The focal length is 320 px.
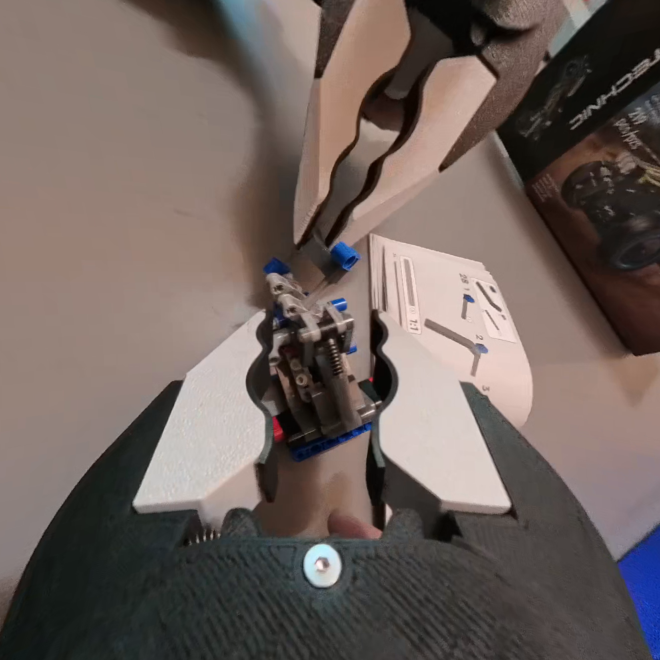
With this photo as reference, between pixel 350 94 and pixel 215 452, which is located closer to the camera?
pixel 215 452

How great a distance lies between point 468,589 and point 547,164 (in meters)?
0.35

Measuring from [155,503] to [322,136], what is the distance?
0.14 meters

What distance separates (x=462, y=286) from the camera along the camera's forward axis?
0.792 feet

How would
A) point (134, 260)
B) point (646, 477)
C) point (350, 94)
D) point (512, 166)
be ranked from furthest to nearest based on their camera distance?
1. point (512, 166)
2. point (646, 477)
3. point (134, 260)
4. point (350, 94)

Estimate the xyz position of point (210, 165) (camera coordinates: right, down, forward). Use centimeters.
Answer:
(-7.4, -10.2, 20.3)

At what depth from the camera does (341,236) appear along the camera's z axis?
0.494 feet

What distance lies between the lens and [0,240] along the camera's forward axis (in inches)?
5.90

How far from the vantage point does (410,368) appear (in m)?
0.10

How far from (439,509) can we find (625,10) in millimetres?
349

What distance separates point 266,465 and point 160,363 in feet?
0.38

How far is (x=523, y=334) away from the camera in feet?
0.86

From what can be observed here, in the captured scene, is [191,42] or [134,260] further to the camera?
[191,42]

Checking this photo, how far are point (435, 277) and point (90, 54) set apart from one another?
25.3 centimetres

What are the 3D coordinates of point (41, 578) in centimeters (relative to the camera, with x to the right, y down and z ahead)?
(-4.6, 4.0, 4.9)

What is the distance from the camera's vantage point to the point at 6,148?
16.2cm

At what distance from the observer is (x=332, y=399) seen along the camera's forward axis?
142mm

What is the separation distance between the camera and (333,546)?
5.1 cm

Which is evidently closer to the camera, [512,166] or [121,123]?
[121,123]

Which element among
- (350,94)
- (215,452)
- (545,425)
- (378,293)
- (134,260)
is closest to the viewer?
(215,452)

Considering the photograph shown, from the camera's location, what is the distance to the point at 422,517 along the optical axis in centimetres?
6.5

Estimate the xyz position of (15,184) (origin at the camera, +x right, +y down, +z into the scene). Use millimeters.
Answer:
(-156, -72, 159)

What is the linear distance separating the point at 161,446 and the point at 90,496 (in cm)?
1.5
